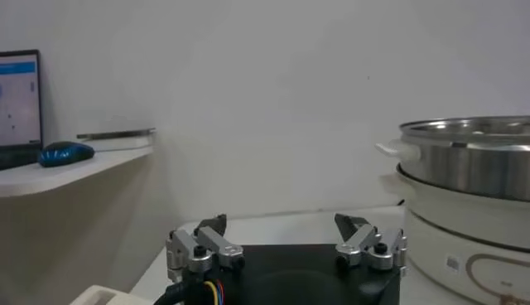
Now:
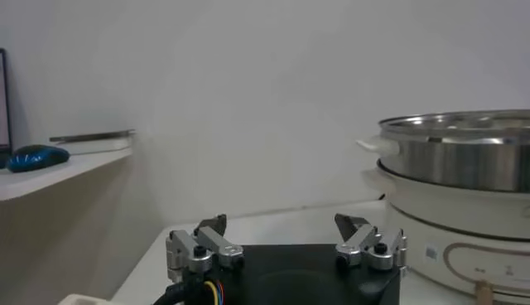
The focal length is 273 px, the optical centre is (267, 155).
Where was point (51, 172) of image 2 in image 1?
[77, 168]
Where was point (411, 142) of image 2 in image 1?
[433, 147]
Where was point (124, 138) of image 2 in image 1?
[145, 137]
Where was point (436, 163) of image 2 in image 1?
[459, 170]
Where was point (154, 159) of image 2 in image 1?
[173, 158]
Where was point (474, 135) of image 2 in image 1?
[502, 141]
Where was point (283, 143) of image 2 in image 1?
[300, 145]
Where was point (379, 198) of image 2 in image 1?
[398, 204]
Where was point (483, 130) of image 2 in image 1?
[512, 136]
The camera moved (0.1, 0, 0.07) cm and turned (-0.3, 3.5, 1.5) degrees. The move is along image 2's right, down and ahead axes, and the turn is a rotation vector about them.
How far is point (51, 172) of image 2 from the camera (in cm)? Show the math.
In image 1: (77, 168)
Lens distortion: small
Without the rotation = (77, 168) rotated by (0.3, -3.5, -1.5) degrees = (52, 173)
Shift in x = 52 - 51 = 1 px, too small to triangulate
Depth ≈ 39.7 cm
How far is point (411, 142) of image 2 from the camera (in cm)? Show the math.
In image 1: (433, 147)
Lens distortion: small
Without the rotation = (433, 147) rotated by (0.3, -3.5, -1.5) degrees = (411, 142)
Shift in x = 411 - 411 = 0 px, too small to triangulate
Depth ≈ 37.0 cm
